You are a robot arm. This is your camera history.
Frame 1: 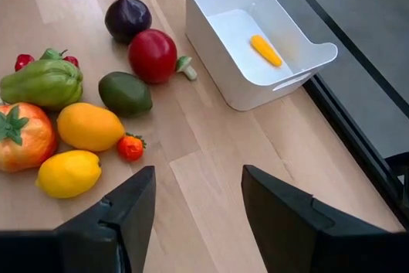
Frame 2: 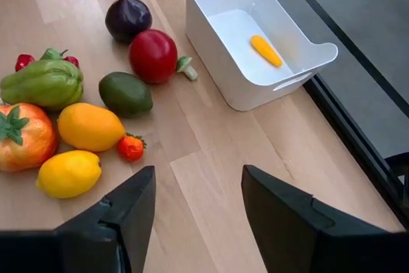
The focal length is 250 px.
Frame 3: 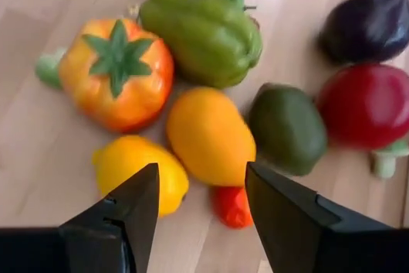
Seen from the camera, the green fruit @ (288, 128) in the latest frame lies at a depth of 18.2 centimeters.
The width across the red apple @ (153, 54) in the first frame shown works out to 6.6 centimeters.
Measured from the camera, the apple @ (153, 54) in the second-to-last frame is 32.7 centimeters away.
